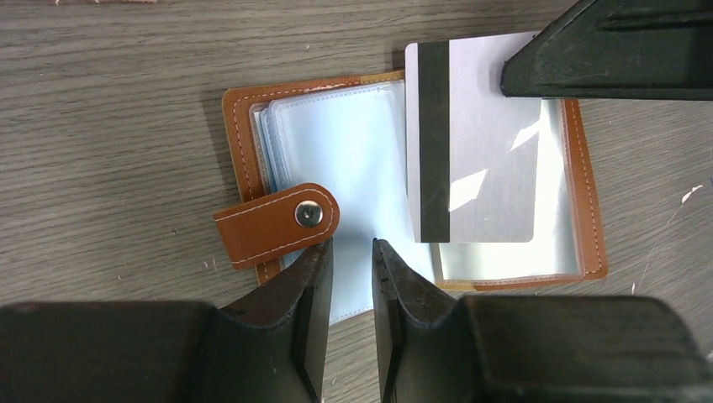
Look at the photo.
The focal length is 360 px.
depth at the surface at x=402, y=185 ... 16.2 cm.
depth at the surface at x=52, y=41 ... 11.3 cm.
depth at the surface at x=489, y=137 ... 14.9 cm.
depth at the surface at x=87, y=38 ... 11.6 cm.
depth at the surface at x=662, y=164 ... 25.4 cm.
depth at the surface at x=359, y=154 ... 15.0 cm.
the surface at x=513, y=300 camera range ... 3.5 cm.
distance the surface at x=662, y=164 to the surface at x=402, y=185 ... 21.7 cm.
